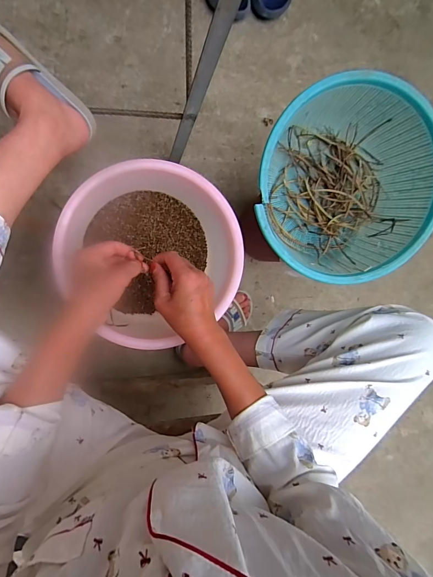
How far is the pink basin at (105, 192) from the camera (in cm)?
53.8
